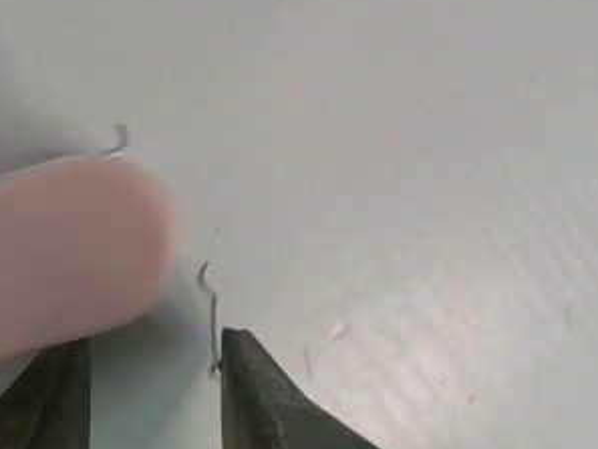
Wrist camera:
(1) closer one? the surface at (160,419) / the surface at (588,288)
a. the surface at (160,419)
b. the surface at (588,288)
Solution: a
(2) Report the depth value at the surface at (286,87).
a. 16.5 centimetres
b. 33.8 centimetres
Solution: a
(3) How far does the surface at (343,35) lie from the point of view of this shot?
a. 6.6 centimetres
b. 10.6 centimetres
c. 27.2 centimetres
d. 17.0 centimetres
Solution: d
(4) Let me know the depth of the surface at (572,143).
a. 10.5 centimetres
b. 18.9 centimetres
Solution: b
